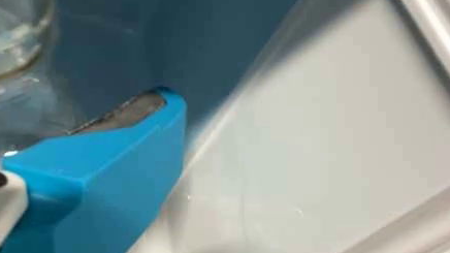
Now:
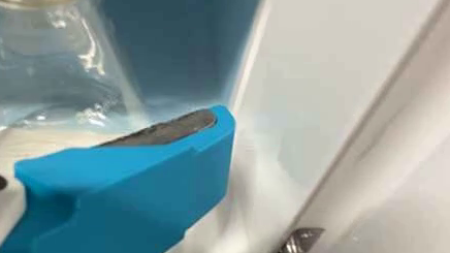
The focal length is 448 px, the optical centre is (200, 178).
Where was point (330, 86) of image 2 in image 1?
[303, 210]
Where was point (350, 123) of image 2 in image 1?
out of view
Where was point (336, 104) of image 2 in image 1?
[308, 230]
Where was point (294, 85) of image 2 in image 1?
[259, 188]
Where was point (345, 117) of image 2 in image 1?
[316, 246]
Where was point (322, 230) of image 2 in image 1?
out of view
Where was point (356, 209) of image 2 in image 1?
out of view
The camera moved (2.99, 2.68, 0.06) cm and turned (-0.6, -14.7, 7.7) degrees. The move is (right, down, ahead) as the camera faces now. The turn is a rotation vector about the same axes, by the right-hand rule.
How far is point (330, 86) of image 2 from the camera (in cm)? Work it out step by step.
Same point in image 1: (303, 210)
Lens distortion: small
Corrected for the turn = (303, 210) rotated by (0.6, 14.7, -7.7) degrees = (438, 184)
Disparity in x = 438 - 330 = 108 px
Pixels from centre = 438 - 200 = 238 px
Depth = (focal length * move right - pixels from centre * move ahead) / disparity = (448 * 2.99 - 238 * 0.06) / 108 = (1339.52 - 14.28) / 108 = 1325.24 / 108 = 12.3 cm
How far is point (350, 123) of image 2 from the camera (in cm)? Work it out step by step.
Same point in image 1: out of view, so can't triangulate
Estimated depth: about 11.3 cm
